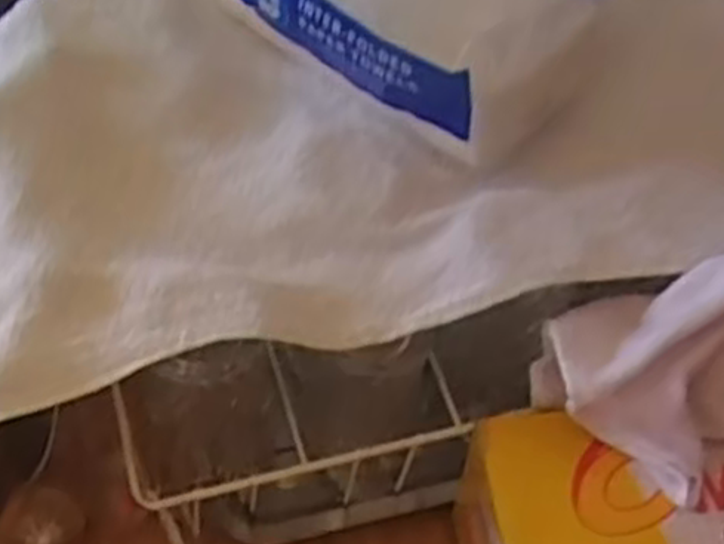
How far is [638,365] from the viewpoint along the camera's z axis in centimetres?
48.5

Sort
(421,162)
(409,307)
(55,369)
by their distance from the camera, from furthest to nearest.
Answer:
1. (421,162)
2. (409,307)
3. (55,369)

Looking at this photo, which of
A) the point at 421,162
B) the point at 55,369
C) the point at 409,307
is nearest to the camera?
the point at 55,369

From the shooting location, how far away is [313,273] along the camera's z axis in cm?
52.8

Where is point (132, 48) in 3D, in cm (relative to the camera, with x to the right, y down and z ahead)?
(-13.0, -12.6, 59.1)

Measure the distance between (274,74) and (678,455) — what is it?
302mm

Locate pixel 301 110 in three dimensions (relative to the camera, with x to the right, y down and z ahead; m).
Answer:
(-0.034, -0.089, 0.585)

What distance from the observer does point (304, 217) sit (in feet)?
1.734

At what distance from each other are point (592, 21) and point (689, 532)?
0.851 feet

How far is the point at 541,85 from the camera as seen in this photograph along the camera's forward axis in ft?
1.833

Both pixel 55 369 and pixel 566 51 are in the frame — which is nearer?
pixel 55 369

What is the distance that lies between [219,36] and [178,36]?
26 millimetres

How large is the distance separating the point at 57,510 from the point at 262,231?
19.5 cm

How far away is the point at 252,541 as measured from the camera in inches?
22.53

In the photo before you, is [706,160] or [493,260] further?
[706,160]

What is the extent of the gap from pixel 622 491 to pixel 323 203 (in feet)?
0.662

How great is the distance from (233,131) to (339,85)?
6.4 cm

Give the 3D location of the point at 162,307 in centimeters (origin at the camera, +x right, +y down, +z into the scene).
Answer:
(-9.2, 1.6, 47.6)

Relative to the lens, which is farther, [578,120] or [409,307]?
[578,120]

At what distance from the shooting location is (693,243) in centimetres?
51.9

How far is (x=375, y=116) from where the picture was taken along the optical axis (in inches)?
22.34

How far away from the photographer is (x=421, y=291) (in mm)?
511

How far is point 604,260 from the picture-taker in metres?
0.510
